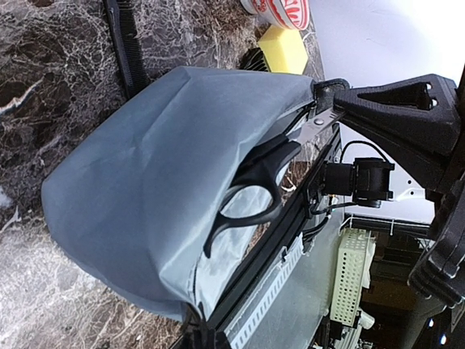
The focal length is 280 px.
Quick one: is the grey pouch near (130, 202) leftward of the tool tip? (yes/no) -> yes
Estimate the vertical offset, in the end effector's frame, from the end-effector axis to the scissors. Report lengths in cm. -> up 4.8
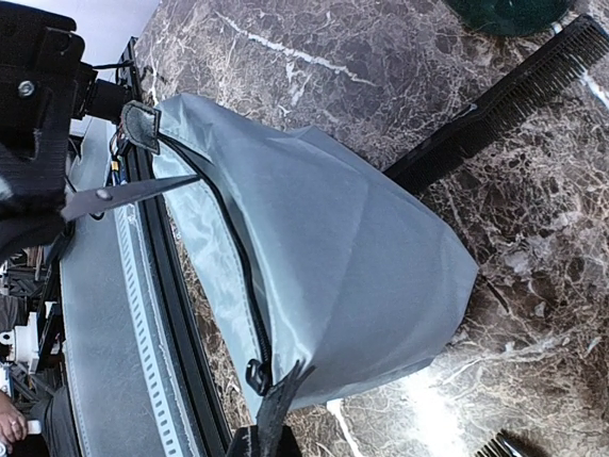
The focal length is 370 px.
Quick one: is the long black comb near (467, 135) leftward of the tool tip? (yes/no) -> no
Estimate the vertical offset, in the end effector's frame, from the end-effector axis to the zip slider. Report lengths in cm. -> up 1.6
